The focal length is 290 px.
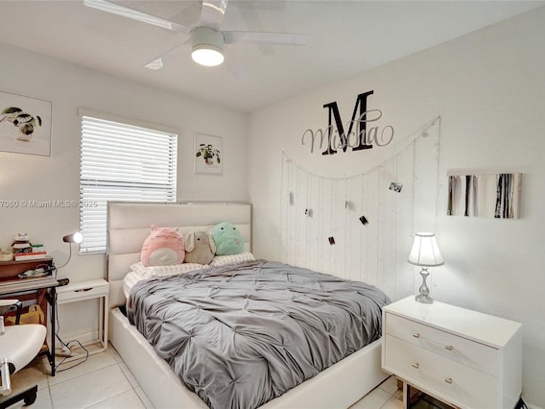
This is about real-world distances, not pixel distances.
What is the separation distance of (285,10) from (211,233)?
2322 mm

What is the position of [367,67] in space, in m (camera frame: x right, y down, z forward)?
(0.89, -1.28, 2.65)

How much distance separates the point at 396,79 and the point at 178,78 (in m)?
2.13

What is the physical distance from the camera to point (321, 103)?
3.11 meters

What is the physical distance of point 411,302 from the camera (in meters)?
2.07

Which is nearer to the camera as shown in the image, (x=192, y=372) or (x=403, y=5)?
(x=192, y=372)

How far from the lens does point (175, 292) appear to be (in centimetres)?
219

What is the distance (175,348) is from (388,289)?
1.81 meters

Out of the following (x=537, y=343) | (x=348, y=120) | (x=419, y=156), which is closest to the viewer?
(x=537, y=343)

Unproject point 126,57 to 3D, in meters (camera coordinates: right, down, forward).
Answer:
(-1.30, -1.31, 2.59)

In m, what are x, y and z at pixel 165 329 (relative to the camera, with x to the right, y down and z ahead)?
(-0.66, 0.78, 1.80)

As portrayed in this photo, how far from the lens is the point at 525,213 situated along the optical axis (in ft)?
5.98

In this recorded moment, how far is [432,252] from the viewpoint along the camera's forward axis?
6.68 ft

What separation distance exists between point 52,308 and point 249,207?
2.35m

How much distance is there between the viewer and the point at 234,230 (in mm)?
3448

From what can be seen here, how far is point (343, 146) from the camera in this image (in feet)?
9.57

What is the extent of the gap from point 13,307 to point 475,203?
3.41 m

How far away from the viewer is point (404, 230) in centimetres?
243

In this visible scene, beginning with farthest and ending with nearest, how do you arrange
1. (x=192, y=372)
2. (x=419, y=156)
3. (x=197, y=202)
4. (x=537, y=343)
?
(x=197, y=202), (x=419, y=156), (x=537, y=343), (x=192, y=372)

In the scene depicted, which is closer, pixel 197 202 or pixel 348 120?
pixel 348 120

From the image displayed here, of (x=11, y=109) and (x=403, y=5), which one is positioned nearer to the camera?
(x=403, y=5)

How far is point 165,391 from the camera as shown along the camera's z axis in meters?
1.70

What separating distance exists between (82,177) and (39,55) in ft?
3.62
